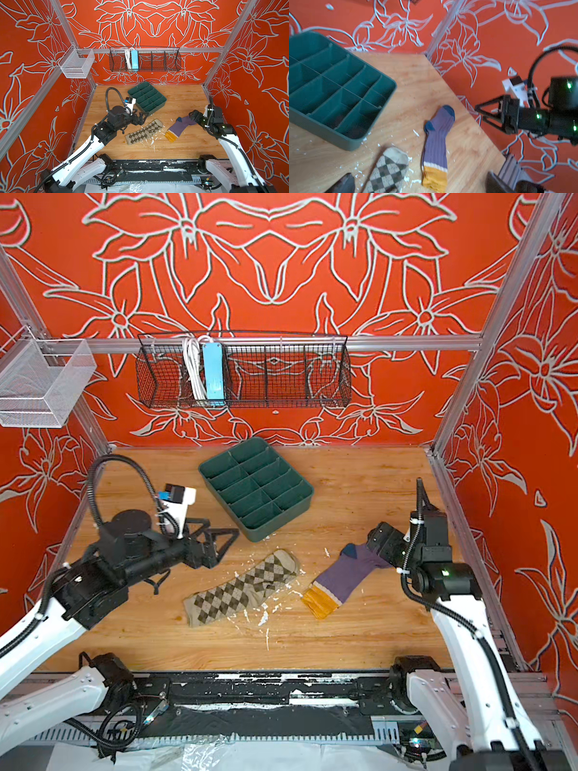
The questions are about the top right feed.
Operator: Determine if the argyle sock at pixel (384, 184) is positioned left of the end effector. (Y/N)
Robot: Y
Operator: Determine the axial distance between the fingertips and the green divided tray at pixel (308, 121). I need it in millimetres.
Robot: Still 169 mm.
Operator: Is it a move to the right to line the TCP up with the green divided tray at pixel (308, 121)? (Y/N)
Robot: N
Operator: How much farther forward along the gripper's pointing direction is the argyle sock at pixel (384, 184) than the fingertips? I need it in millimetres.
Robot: 148 mm along the approach axis.
